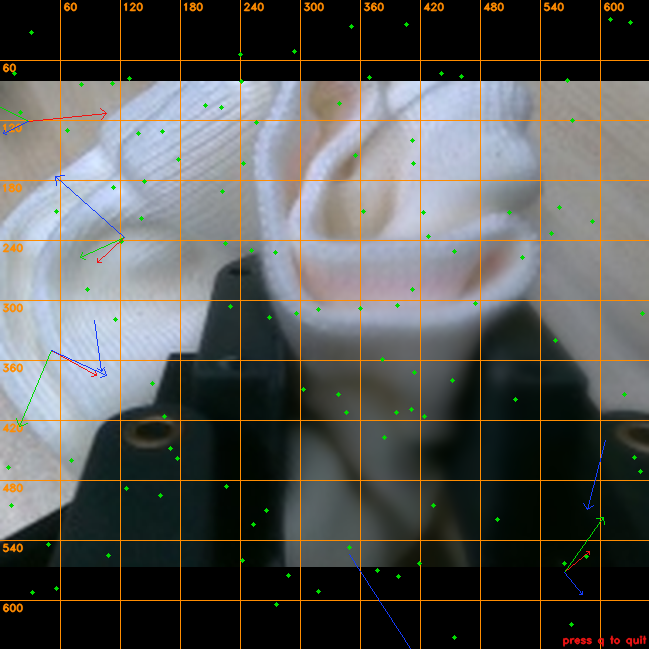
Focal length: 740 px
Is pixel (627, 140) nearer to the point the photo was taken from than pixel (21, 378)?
No.
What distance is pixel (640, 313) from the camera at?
The camera is 117 mm from pixel (640, 313).
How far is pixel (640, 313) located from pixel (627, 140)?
The distance is about 36 mm.
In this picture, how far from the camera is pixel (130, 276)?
I'd estimate 91 mm.
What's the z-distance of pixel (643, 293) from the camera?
Depth: 118 mm.
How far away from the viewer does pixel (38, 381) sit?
93 mm.
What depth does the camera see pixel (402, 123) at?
The depth is 83 mm.
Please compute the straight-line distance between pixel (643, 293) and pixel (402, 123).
The distance is about 57 mm.
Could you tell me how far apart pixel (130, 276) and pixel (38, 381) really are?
About 18 mm.
